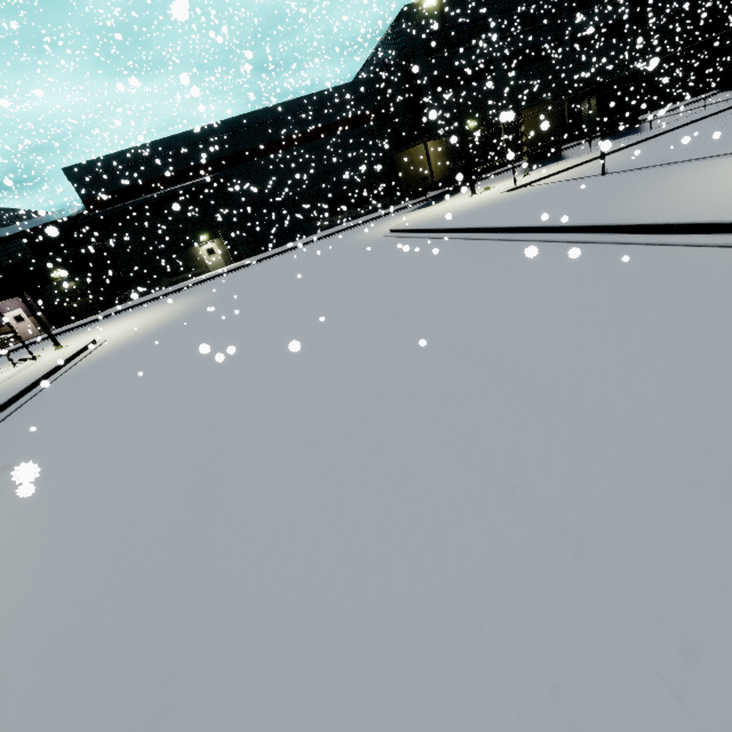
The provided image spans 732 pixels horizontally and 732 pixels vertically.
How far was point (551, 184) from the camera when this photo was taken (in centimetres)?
1644

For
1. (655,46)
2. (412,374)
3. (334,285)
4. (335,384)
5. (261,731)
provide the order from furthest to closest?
1. (655,46)
2. (334,285)
3. (335,384)
4. (412,374)
5. (261,731)

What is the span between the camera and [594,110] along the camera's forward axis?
40.6m

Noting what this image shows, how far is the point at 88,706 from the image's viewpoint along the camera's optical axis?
2428mm

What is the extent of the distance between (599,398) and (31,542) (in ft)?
21.3

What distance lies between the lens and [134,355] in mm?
12305

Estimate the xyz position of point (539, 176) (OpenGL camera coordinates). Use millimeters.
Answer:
(9180, 10029, -19391)

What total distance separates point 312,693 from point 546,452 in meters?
2.39

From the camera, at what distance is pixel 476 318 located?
6102mm

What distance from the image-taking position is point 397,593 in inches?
96.6

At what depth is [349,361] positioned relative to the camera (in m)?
6.13

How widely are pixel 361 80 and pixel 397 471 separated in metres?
39.8

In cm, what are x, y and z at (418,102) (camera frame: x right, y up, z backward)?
(515, 2609, -3622)

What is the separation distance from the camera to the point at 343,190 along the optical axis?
35781mm

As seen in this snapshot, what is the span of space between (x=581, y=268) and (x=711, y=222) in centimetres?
191

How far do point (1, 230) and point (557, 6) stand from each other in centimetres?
5840

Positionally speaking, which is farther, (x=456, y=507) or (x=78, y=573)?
(x=78, y=573)

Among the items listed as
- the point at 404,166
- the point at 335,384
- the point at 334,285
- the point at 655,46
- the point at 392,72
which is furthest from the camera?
the point at 655,46

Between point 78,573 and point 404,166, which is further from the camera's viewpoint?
point 404,166

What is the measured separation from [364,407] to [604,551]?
9.54 feet

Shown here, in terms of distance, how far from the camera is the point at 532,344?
4.77m

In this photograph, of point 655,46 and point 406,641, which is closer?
point 406,641

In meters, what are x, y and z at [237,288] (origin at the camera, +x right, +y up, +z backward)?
(-6.80, 4.08, -19.33)
